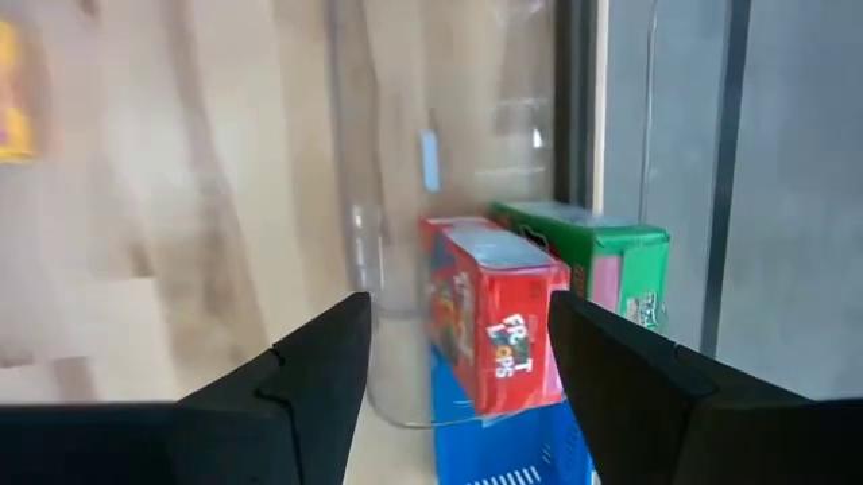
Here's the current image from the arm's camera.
Prompt: From the green cereal box at pixel (612, 249), is the gripper toward the left or right edge of the image?
Response: left

Prompt: Given the location of the green cereal box at pixel (612, 249), what camera-frame translation (left/right, up/down, forward/back) would bring the blue bin at pixel (522, 449) to it?
Response: right 0.5 centimetres; up 16.8 centimetres; back 16.6 centimetres

